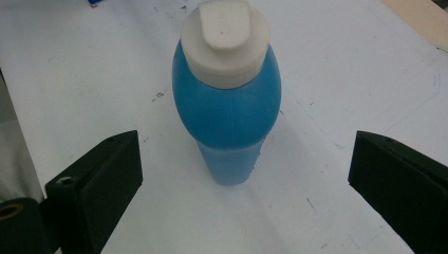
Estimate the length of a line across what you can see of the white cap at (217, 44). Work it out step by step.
Physical size ≈ 3.0 cm
Opposite edges: (182, 44), (267, 44)
Apparent size = 267 − 182 = 85 px
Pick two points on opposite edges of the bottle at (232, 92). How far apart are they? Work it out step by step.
Physical size ≈ 4.8 cm
Opposite edges: (173, 92), (280, 92)
Apparent size = 280 − 173 = 107 px
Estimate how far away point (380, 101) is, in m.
0.277
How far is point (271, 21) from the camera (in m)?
0.321
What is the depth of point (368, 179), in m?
0.086
